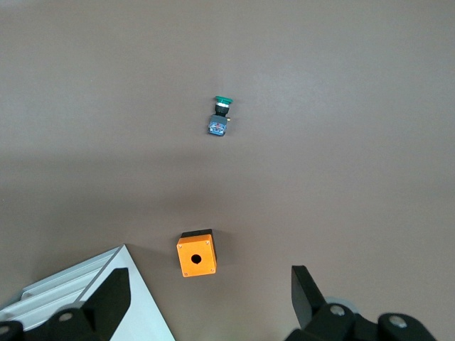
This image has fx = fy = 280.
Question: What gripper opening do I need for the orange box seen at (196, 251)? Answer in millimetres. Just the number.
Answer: 79

